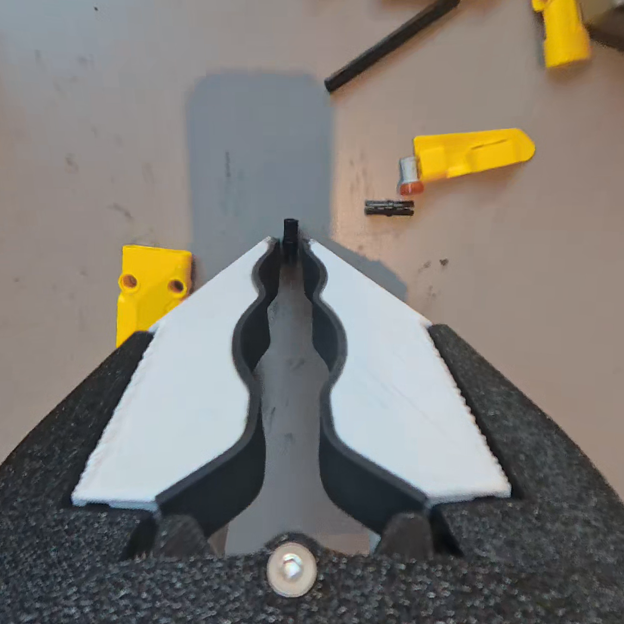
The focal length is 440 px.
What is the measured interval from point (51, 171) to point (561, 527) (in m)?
0.17

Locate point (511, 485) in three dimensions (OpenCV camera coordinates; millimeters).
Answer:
(30, 26, 68)

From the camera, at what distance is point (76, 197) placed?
0.15 metres

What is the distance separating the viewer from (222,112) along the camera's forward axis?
141mm

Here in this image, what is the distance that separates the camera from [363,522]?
7.7 cm

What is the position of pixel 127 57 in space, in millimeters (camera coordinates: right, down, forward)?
(-60, -83, 135)

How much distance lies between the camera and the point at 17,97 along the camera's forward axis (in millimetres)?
138

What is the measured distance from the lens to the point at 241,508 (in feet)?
0.25

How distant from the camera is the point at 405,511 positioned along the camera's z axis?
0.219 feet

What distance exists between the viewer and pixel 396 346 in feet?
0.30

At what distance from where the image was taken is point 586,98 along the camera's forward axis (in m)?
0.14

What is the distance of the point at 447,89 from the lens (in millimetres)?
141

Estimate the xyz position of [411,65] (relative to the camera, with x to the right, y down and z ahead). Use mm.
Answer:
(32, -80, 138)
